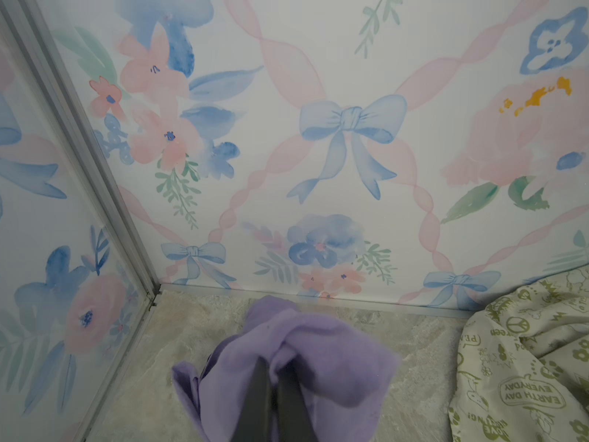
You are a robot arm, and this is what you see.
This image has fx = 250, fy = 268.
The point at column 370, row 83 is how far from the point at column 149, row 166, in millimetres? 354
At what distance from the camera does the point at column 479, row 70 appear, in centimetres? 32.8
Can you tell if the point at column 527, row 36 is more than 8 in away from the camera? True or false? True
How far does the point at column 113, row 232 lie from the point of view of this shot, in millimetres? 441
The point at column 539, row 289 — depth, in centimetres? 53.0
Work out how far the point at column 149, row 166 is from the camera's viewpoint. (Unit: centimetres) 39.5
